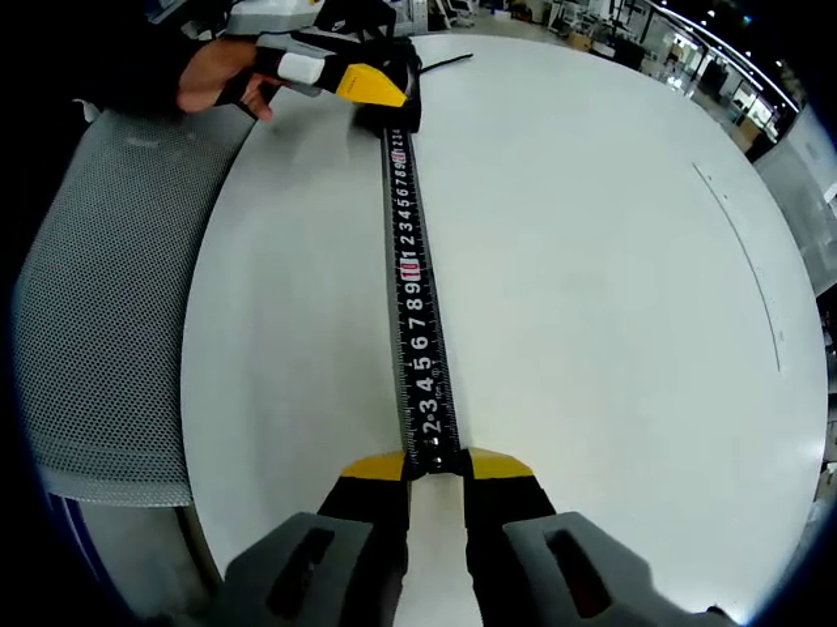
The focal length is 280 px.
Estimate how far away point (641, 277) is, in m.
0.15
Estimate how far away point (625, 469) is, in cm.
11.7
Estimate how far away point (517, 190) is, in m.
0.18
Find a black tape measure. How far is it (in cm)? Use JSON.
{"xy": [425, 397], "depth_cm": 11.9}
